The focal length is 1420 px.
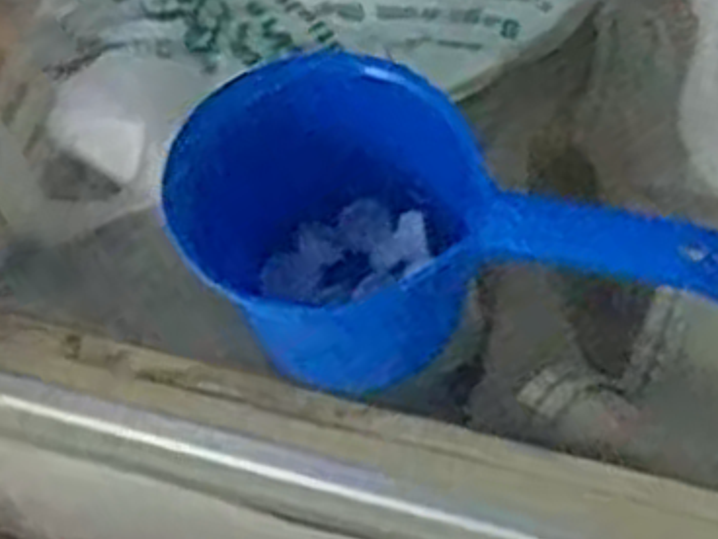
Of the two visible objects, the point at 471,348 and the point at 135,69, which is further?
the point at 471,348

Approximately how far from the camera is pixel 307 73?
0.690 meters

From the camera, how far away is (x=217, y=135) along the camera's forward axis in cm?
69.3

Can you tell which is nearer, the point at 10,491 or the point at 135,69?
the point at 135,69

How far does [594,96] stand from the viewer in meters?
0.919

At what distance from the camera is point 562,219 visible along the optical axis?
0.656m

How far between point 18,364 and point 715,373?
0.389 m

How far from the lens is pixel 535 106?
965mm

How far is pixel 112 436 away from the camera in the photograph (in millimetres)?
785

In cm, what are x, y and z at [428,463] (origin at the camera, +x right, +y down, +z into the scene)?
(3.7, 10.1, 75.2)

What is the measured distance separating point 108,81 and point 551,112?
312 mm

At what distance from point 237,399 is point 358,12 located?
0.226 meters

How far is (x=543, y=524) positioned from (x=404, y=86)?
0.233 metres

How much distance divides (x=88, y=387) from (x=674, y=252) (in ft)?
1.079

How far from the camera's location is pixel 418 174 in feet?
2.311

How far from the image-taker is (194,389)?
2.569ft

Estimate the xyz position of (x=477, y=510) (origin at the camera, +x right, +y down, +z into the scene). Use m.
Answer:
(0.061, 0.123, 0.735)

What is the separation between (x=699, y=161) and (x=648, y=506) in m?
0.202

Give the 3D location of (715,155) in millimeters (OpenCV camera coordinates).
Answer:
(203, -65, 794)

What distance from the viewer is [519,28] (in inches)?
32.80
